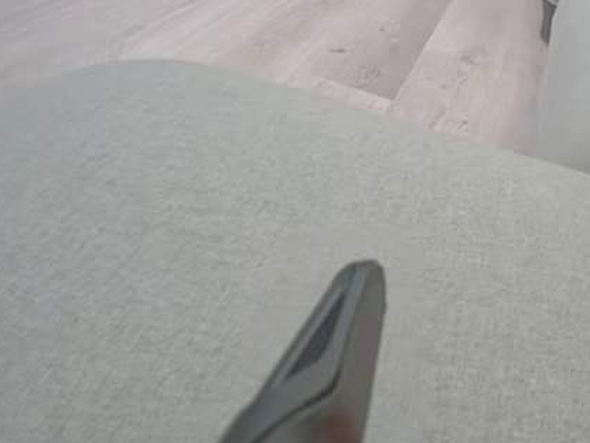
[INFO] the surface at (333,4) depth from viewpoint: 1.7 m
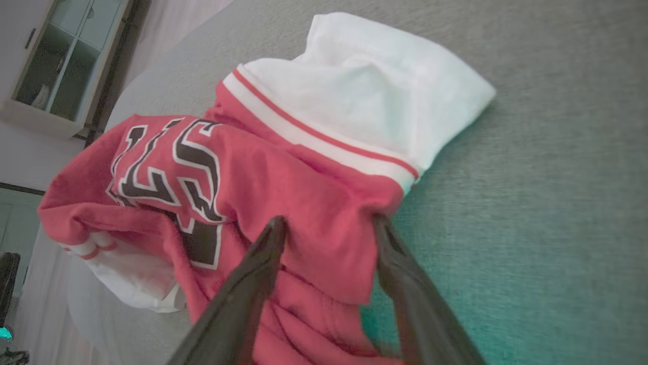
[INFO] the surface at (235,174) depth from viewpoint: 0.1 m
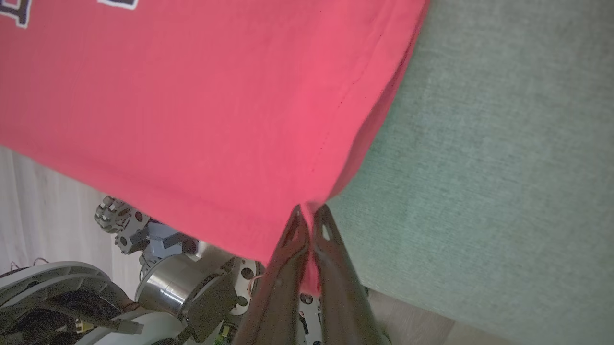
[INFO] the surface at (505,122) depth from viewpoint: 0.1 m
